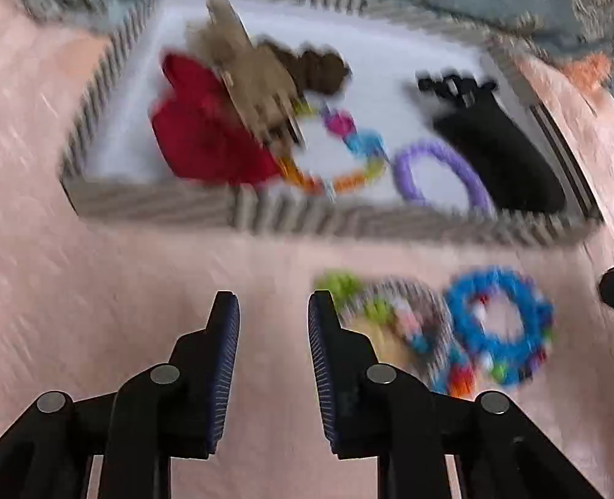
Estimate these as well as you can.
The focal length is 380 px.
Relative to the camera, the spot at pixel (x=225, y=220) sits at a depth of 17 centimeters.
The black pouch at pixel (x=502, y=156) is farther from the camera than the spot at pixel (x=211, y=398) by 15 centimeters.
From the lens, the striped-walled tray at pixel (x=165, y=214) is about 16 centimeters away.
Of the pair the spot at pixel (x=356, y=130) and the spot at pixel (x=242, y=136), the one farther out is the spot at pixel (x=356, y=130).
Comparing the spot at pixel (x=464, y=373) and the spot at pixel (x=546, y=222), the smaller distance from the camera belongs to the spot at pixel (x=464, y=373).
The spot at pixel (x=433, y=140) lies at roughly 25 centimeters from the camera.
